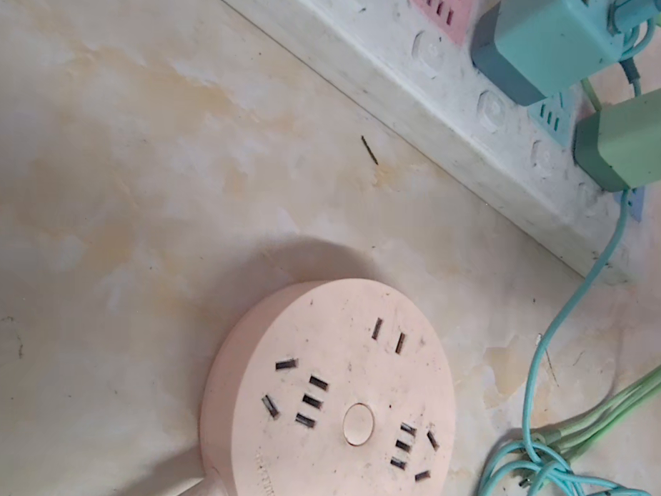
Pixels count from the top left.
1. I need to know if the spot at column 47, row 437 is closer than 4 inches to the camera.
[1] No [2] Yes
[1]
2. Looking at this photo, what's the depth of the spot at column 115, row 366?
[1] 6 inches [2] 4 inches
[1]
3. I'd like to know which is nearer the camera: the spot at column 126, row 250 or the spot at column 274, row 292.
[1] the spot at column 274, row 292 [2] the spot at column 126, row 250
[2]
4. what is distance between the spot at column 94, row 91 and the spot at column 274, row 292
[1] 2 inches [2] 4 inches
[2]
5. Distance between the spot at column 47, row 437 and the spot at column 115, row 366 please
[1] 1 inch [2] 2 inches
[1]
